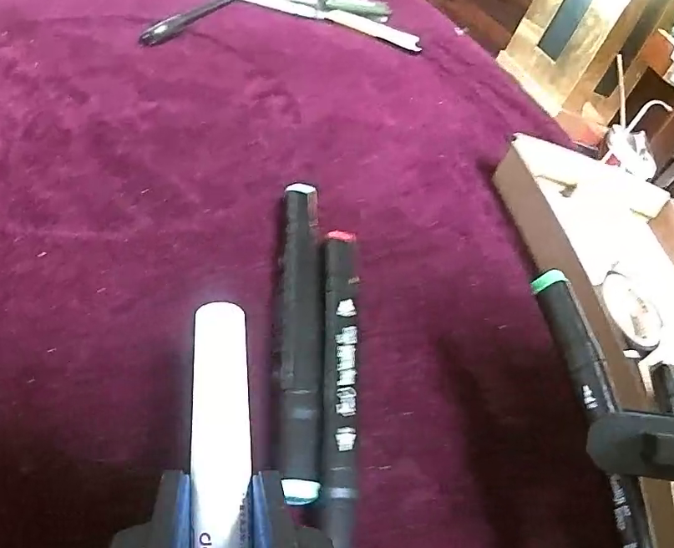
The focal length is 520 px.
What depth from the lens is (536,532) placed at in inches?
7.47

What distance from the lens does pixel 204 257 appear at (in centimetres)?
21.1

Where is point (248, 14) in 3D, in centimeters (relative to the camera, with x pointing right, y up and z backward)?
(-6.3, 22.5, -40.1)

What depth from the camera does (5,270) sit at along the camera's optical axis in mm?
170

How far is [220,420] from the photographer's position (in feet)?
0.388

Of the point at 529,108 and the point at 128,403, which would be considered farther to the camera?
the point at 529,108

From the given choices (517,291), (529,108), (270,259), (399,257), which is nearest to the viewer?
(270,259)

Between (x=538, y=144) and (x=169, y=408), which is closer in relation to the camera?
(x=169, y=408)

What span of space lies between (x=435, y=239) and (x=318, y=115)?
0.360 feet

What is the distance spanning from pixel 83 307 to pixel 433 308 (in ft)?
0.515

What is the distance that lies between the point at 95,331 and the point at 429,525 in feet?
0.469

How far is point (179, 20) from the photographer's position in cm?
34.0

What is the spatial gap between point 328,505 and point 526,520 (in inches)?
3.91

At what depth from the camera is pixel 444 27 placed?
57.1 cm

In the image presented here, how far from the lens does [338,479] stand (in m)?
0.156

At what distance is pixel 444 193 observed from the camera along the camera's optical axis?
31.7 centimetres

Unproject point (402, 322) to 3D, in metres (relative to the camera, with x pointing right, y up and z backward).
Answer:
(0.030, -0.021, -0.232)

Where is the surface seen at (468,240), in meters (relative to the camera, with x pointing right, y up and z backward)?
(0.076, 0.021, -0.294)

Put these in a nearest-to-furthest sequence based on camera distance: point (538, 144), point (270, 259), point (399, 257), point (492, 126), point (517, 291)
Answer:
point (270, 259), point (399, 257), point (517, 291), point (538, 144), point (492, 126)

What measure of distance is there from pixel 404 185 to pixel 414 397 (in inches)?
5.53

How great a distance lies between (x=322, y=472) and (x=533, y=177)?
23.3cm

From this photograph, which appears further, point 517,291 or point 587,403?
point 517,291

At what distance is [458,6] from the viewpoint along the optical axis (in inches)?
116.02
